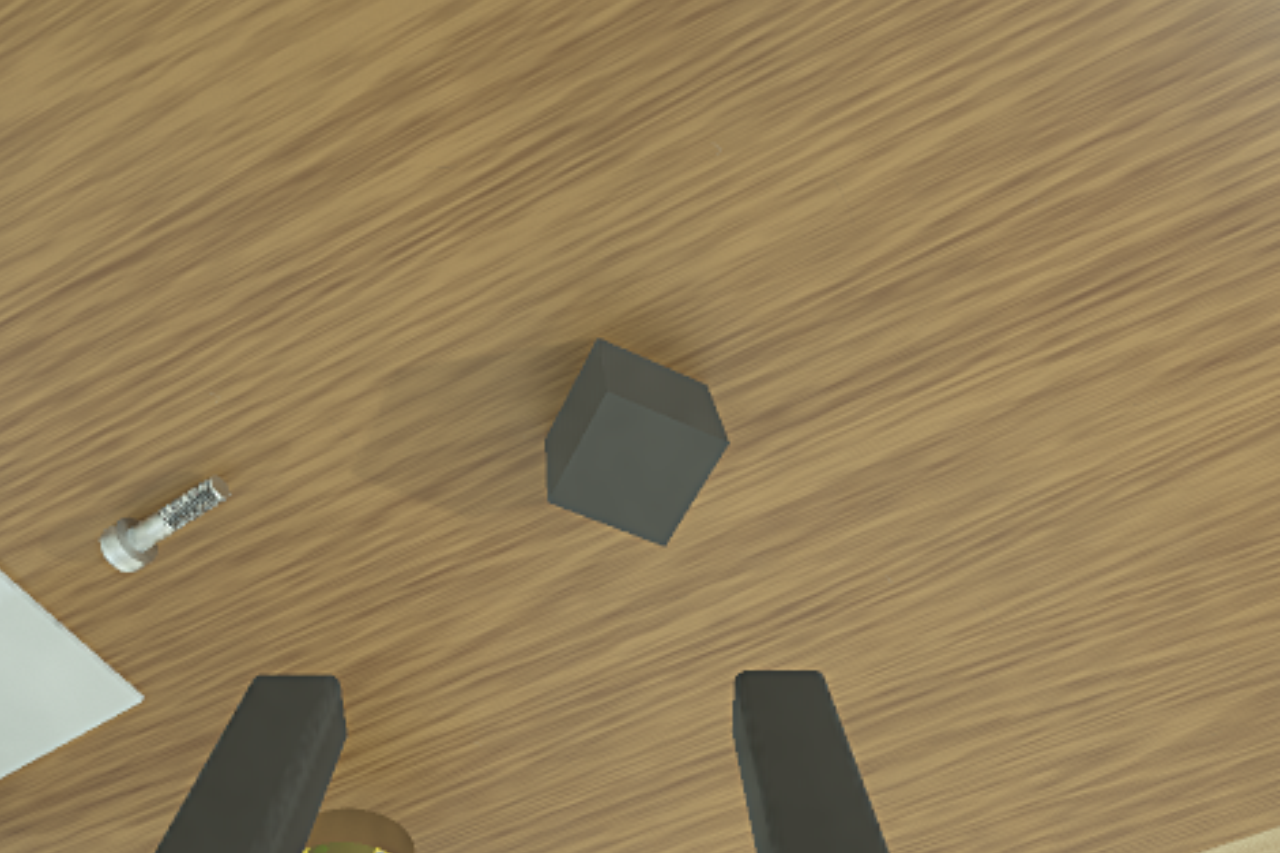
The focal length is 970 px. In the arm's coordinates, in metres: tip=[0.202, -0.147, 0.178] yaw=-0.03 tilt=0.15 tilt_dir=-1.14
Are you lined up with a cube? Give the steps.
Cube: pixel (633, 445)
Spot straight below the gripper: (531, 327)
Error right in the picture ≈ 0.025 m
Error up in the picture ≈ -0.018 m
Picture right, in the arm's axes = (cos(yaw), sin(yaw)) = (cos(-0.03), sin(-0.03)) = (1.000, -0.030)
Picture up, in the arm's axes = (-sin(yaw), cos(yaw)) = (0.030, 1.000)
Move = error right × picture right + error up × picture up = 0.025 × (1.000, -0.030) + (-0.018) × (0.030, 1.000) = (0.024, -0.019) m
Goal = tip + move = (0.202, -0.147) + (0.024, -0.019) = (0.226, -0.166) m
Length of the move = √(0.024² + (-0.019)²) = 0.031 m
Lined up (within 0.02 m)? 0.031 ≥ 0.02, so no
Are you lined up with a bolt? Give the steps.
Bolt: pixel (145, 535)
Spot straight below the gripper: (531, 327)
Error right in the picture ≈ -0.114 m
Error up in the picture ≈ -0.054 m
Picture right, in the arm's axes = (cos(yaw), sin(yaw)) = (cos(-0.03), sin(-0.03)) = (1.000, -0.030)
Picture up, in the arm's axes = (-sin(yaw), cos(yaw)) = (0.030, 1.000)
Move = error right × picture right + error up × picture up = -0.114 × (1.000, -0.030) + (-0.054) × (0.030, 1.000) = (-0.116, -0.051) m
Goal = tip + move = (0.202, -0.147) + (-0.116, -0.051) = (0.086, -0.198) m
Length of the move = √((-0.116)² + (-0.051)²) = 0.127 m
Lined up (within 0.02 m)? 0.127 ≥ 0.02, so no
